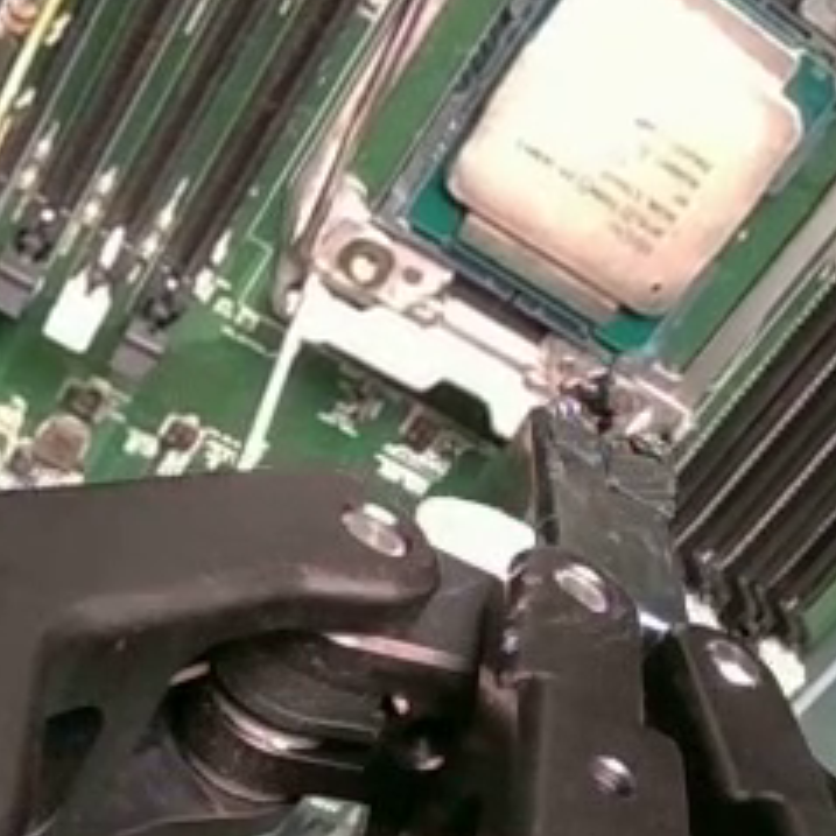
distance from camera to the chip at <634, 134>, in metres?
0.202 m

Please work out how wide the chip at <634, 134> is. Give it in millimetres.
42 mm

